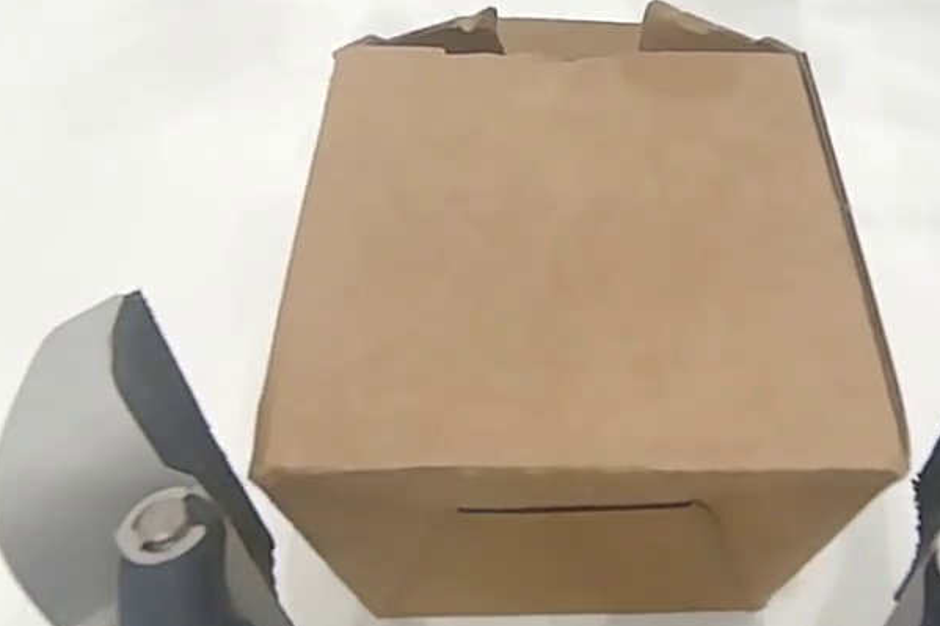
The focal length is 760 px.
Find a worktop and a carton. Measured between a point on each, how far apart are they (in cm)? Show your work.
Worktop: pixel (5, 109), depth ≈ 23.6 cm
Carton: pixel (559, 269), depth ≈ 9.8 cm
Difference across the image ≈ 19.4 cm
Depth difference = 23.6 - 9.8 = 13.8 cm
Total distance = √(difference across the image² + depth difference²) = √(19.4² + 13.8²) = 23.8 cm
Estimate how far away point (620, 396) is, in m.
0.093
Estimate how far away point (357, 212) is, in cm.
10.1
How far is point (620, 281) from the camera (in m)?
0.098
